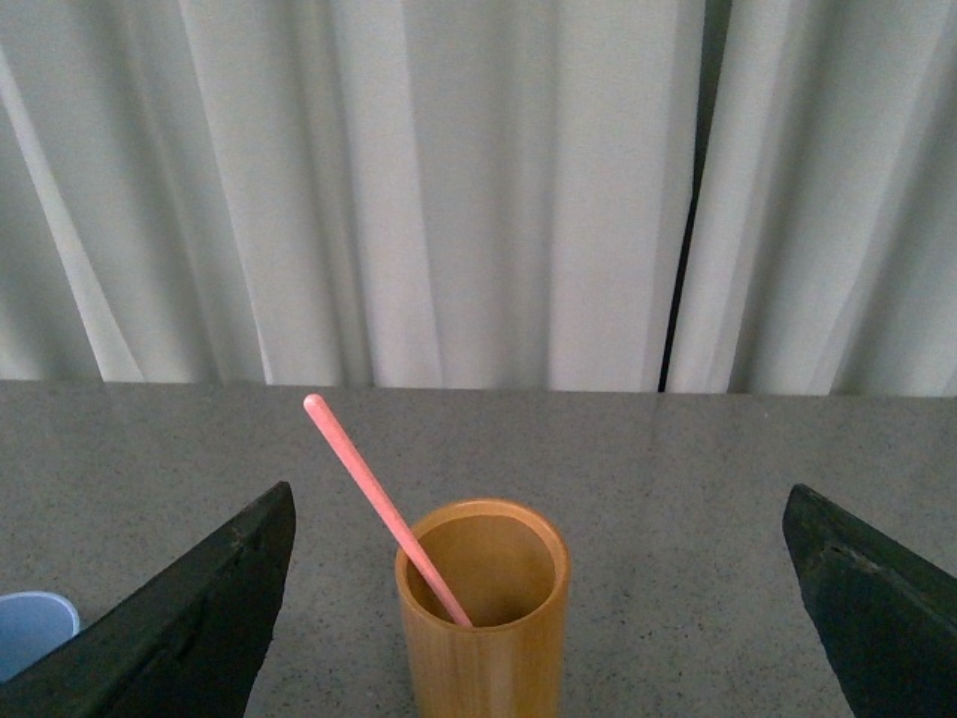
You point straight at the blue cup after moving 23 cm left and 19 cm down.
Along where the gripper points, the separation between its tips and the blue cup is 12 cm.
